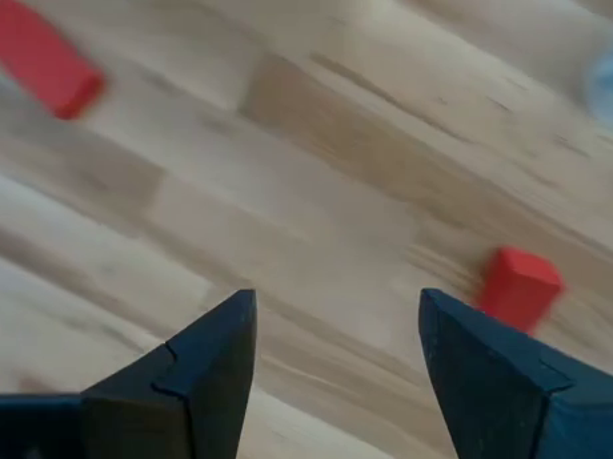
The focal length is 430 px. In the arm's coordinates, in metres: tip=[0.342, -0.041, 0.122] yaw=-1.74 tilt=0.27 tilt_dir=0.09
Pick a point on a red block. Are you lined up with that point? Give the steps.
Red block: pixel (36, 56)
Spot straight below the gripper: (338, 241)
Gap right in the picture ~ -0.155 m
Gap up in the picture ~ 0.097 m
Picture right, in the arm's axes = (cos(yaw), sin(yaw)) = (cos(-1.74), sin(-1.74)) = (-0.168, -0.986)
Picture up, in the arm's axes = (-sin(yaw), cos(yaw)) = (0.986, -0.168)
Move = gap right * picture right + gap up * picture up = -0.155 * (-0.168, -0.986) + 0.097 * (0.986, -0.168) = (0.122, 0.137) m
Goal = tip + move = (0.342, -0.041) + (0.122, 0.137) = (0.464, 0.096) m
Length of the move = sqrt(0.122**2 + 0.137**2) = 0.183 m
Lined up (within 0.02 m)? 0.183 >= 0.02, so no
